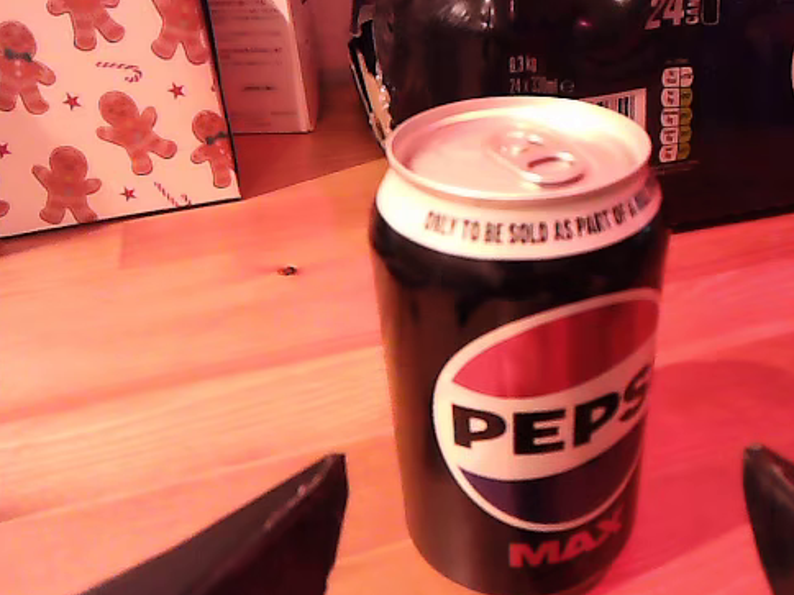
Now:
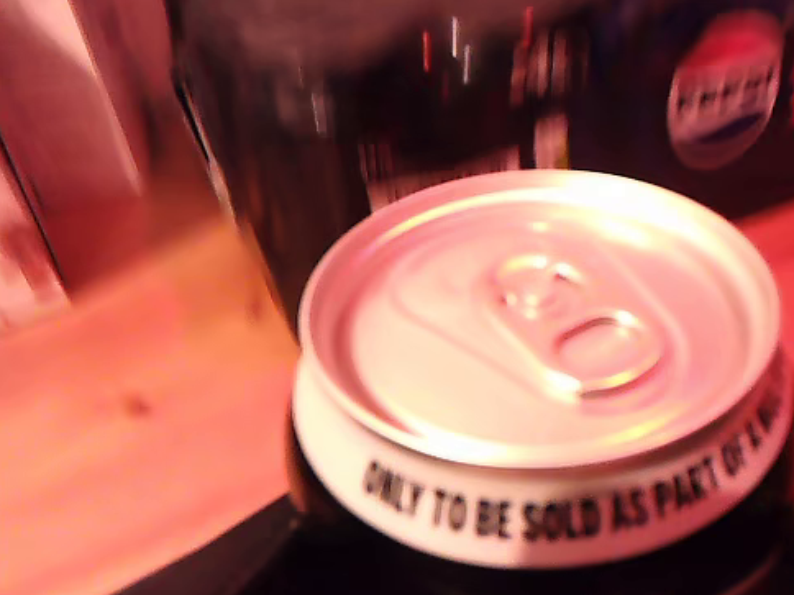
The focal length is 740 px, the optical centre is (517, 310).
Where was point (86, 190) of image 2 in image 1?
[264, 121]
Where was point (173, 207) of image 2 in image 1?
[332, 142]
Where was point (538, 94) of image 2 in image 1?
[670, 42]
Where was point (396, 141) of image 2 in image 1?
[537, 58]
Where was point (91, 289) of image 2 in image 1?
[259, 188]
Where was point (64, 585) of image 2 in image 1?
[211, 382]
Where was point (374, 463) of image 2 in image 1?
moved
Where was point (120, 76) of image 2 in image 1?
[308, 28]
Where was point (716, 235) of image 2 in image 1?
moved
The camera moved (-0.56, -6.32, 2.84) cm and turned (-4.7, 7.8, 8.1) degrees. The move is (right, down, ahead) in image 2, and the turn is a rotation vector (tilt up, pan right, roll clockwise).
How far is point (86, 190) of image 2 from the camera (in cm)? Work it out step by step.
Same point in image 1: (264, 121)
Lens distortion: small
With the camera's turn undone = (264, 121) rotated by (4.7, -7.8, -8.1) degrees = (106, 90)
Disparity in y = 90 - 190 = -100 px
Pixels from centre = 90 - 310 = -220 px
Depth = (focal length × move down - pixels from centre × move ahead) / disparity = (740 × (-6.32) - (-220) × 2.84) / (-100) = (-4676.8 - (-624.8)) / (-100) = -4052 / (-100) = 40.5 cm
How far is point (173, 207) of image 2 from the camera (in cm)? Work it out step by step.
Same point in image 1: (332, 142)
Lens distortion: small
With the camera's turn undone = (332, 142) rotated by (4.7, -7.8, -8.1) degrees = (187, 105)
Disparity in y = 105 - 207 = -102 px
Pixels from centre = 105 - 310 = -205 px
Depth = (focal length × move down - pixels from centre × move ahead) / disparity = (740 × (-6.32) - (-205) × 2.84) / (-102) = (-4676.8 - (-582.2)) / (-102) = -4094.6 / (-102) = 40.1 cm
